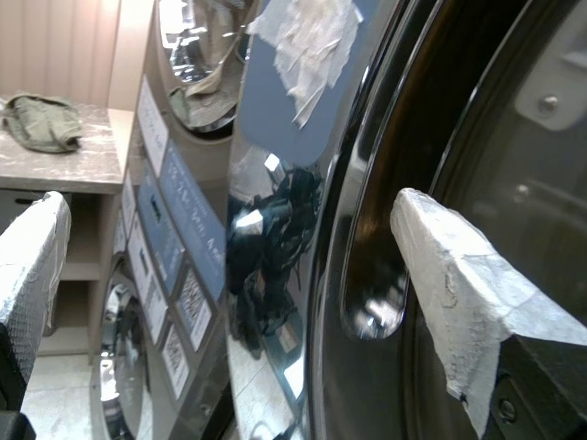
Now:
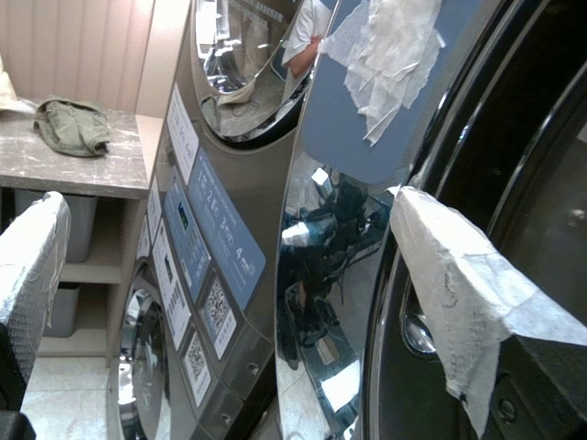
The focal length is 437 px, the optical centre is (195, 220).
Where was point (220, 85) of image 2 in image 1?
[187, 75]
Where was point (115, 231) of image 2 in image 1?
[93, 227]
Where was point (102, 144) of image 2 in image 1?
[74, 140]
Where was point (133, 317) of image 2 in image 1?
[113, 312]
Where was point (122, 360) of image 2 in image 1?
[104, 356]
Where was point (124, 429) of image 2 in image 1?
[108, 425]
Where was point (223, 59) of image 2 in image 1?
[190, 49]
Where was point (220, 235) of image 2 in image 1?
[191, 227]
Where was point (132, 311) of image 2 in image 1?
[111, 307]
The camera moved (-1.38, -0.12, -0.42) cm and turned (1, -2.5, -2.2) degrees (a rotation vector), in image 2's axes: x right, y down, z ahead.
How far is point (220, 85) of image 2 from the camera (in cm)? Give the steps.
In image 1: (187, 75)
Lens distortion: small
Without the rotation = (187, 75) rotated by (-1, 2.5, 2.2) degrees = (211, 84)
Shift in x = 211 - 220 = -9 px, too small to triangulate
Estimated depth ≈ 66.1 cm
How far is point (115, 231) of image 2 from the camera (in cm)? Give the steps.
In image 1: (93, 227)
Lens distortion: small
Without the rotation = (93, 227) rotated by (-1, 2.5, 2.2) degrees = (113, 231)
Shift in x = 113 - 115 = -2 px, too small to triangulate
Estimated depth ≈ 167.7 cm
